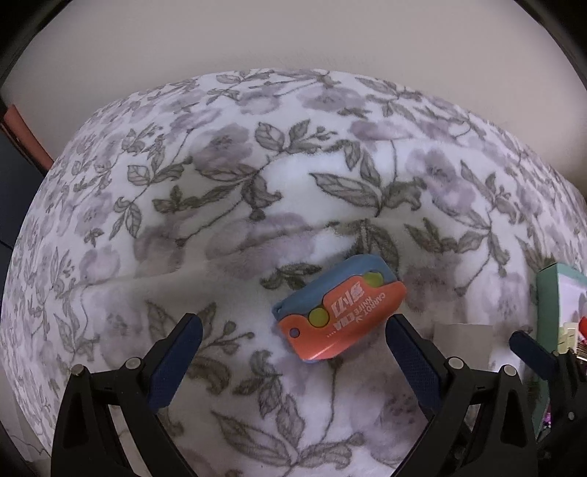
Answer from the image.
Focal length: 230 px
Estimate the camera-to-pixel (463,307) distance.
12.4 cm
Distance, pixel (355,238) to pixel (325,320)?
6.0 cm
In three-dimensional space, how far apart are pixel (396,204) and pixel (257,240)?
10.6 cm
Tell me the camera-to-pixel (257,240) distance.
15.1 cm
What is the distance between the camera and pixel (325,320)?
11.1 cm
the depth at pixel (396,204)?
15.5 cm
